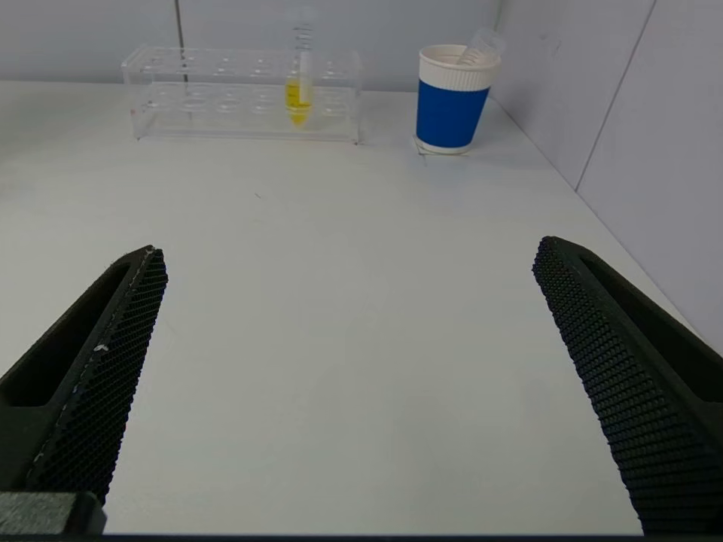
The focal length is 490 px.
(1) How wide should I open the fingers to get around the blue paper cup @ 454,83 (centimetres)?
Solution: 6.4 centimetres
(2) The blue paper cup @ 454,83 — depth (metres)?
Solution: 0.453 metres
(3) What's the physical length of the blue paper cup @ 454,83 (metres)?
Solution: 0.112 metres
